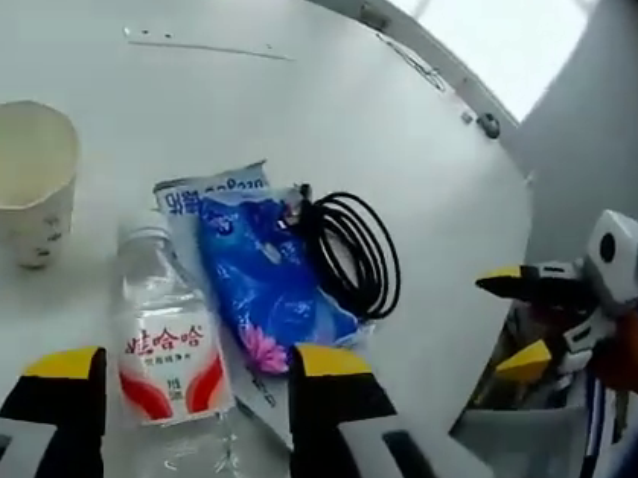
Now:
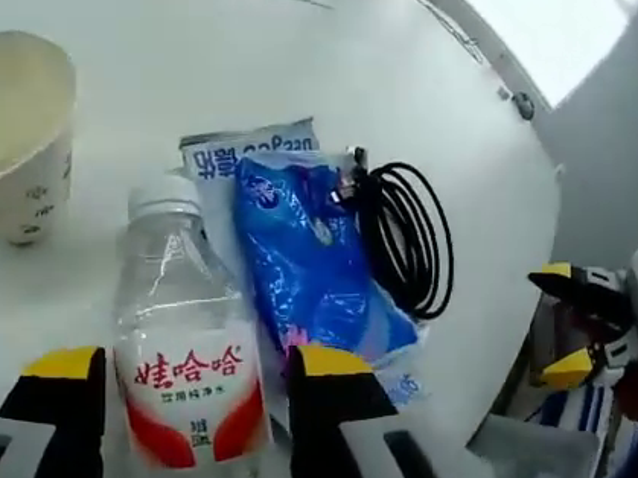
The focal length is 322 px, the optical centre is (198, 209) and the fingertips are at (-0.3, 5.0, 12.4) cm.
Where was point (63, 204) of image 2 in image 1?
[66, 235]
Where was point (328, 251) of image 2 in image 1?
[277, 268]
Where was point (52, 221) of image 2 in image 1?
[59, 247]
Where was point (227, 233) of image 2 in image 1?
[194, 256]
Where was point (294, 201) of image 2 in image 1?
[247, 229]
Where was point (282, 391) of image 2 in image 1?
[251, 384]
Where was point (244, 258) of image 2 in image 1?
[208, 274]
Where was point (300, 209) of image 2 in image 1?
[253, 235]
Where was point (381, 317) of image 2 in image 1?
[327, 317]
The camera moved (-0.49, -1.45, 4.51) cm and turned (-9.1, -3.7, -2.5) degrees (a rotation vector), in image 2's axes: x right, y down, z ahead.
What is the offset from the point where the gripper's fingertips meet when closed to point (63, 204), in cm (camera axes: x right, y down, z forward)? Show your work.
Match in image 1: (66, 235)
Lens distortion: too large to triangulate
Depth by eye ~ 14.1 cm
Right of the camera ~ -6.3 cm
Down from the camera ~ -0.2 cm
From the fingertips = (right, down, depth) - fingertips = (-6.3, -0.2, 14.1) - (-0.3, 5.0, 12.4) = (-6.0, -5.2, 1.7) cm
Would the fingertips close on that exact spot? no
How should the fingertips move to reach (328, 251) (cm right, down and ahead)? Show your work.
Match in image 1: (277, 268)
Lens distortion: too large to triangulate
Depth by eye ~ 16.4 cm
Right of the camera ~ 7.0 cm
Down from the camera ~ 2.3 cm
From the fingertips = (right, down, depth) - fingertips = (7.0, 2.3, 16.4) - (-0.3, 5.0, 12.4) = (7.3, -2.7, 4.0) cm
Would the fingertips close on that exact spot? no
